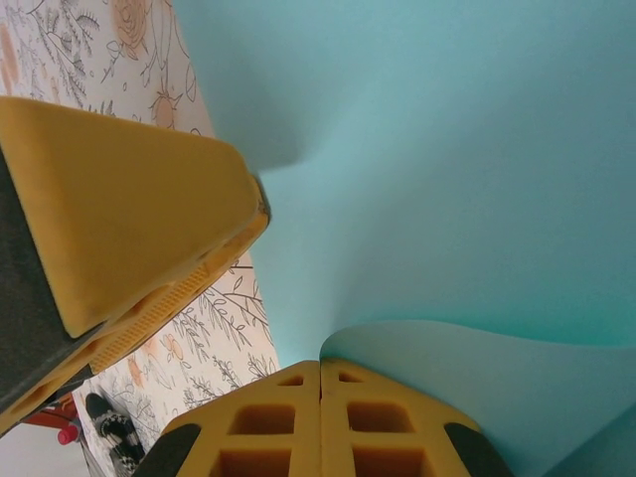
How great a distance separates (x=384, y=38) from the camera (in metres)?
0.07

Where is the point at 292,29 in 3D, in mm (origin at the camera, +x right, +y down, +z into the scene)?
(-5, -42, 79)

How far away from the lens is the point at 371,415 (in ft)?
0.24

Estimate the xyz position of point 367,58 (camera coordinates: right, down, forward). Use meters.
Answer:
(0.008, -0.031, 0.068)

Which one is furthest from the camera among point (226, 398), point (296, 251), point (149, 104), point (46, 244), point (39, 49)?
point (39, 49)

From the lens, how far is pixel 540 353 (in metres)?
0.06

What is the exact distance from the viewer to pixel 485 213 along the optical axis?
0.06m

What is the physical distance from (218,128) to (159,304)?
0.05m

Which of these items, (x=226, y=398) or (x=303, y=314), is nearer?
(x=226, y=398)

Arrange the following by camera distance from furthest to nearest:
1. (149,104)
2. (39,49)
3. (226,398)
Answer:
(39,49), (149,104), (226,398)

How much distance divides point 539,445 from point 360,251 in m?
0.04

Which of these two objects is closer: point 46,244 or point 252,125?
point 46,244

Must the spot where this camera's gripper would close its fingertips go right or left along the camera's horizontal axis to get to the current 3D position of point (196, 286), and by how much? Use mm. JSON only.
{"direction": "left", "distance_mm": 31}

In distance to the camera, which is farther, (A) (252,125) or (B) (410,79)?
(A) (252,125)

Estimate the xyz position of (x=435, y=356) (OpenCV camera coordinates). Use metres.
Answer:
(0.021, 0.022, 0.071)

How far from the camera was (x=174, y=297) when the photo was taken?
0.316ft

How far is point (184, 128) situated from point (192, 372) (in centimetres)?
10.3

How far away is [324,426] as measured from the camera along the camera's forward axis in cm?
6.4

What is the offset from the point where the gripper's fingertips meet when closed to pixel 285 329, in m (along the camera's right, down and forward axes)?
(-0.010, -0.009, 0.013)

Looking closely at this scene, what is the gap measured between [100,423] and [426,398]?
0.954 ft

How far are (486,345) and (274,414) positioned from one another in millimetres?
40

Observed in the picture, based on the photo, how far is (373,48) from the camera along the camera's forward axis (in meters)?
0.07

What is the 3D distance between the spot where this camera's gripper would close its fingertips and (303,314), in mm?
16

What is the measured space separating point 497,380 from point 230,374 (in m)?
0.10

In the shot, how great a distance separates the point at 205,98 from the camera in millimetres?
108

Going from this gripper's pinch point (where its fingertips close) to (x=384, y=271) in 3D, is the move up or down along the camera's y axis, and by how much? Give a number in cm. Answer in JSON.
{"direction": "up", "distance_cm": 2.7}

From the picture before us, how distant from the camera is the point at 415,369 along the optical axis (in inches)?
2.96
